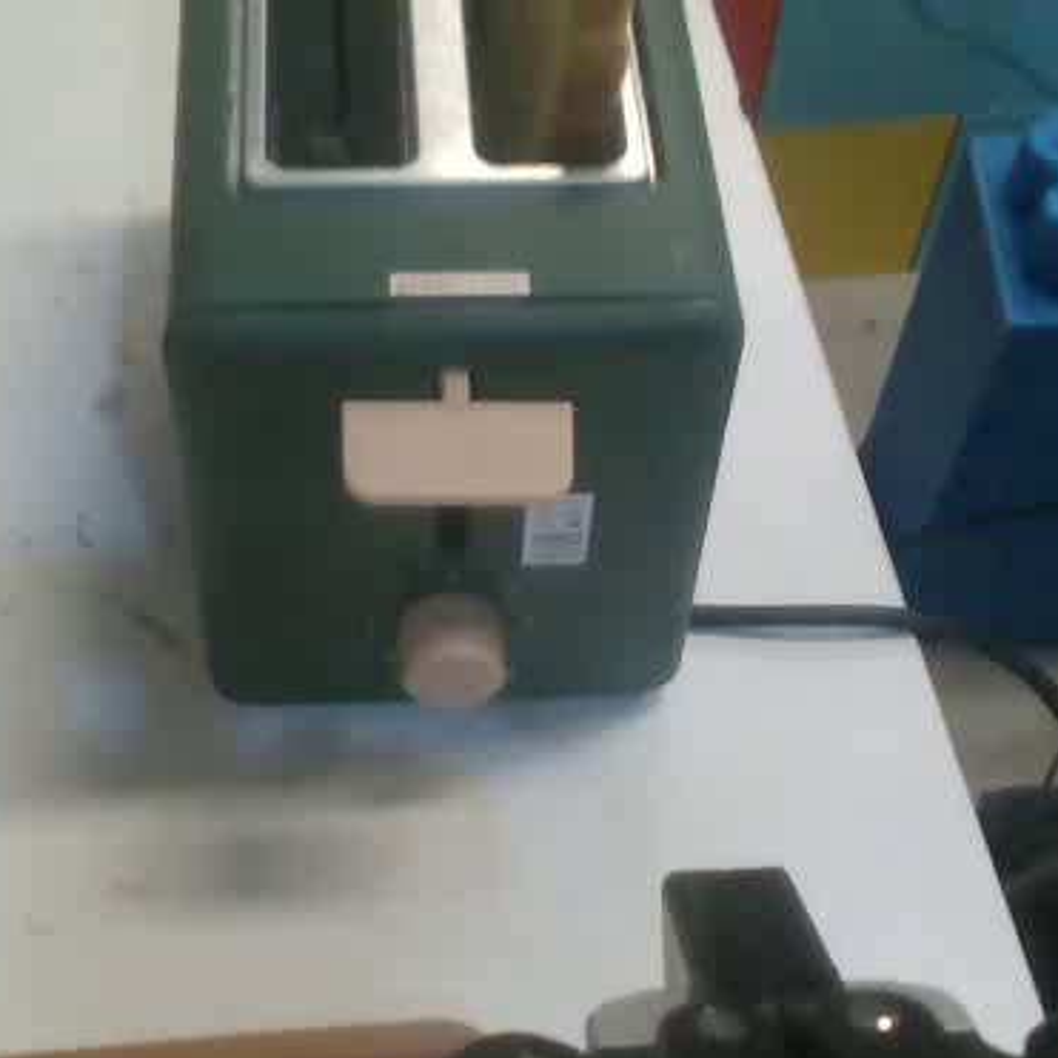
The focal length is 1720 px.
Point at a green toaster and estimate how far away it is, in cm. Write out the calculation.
Position in the image: (454, 357)
Edge pixels: (166, 353), (740, 353)
Span in pixels = 740 − 166 = 574 px
True span ≈ 12.3 cm
Distance from the camera = focal length × true span / span in pixels = 1720 × 12.3 / 574 = 36.9 cm
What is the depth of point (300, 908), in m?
0.453
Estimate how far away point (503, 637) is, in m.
0.444
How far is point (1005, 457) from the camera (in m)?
0.993
